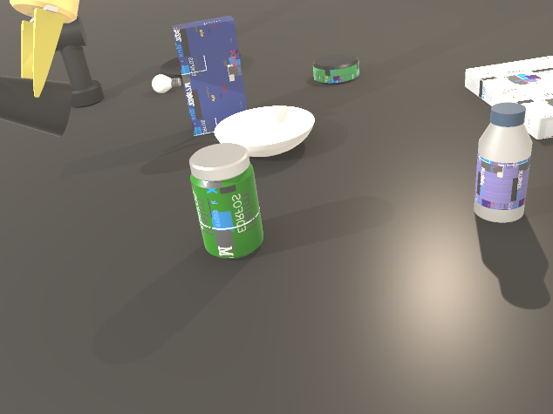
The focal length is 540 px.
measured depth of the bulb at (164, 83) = 105.4cm
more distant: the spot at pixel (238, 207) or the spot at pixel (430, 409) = The spot at pixel (238, 207)
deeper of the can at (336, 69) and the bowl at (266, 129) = The can
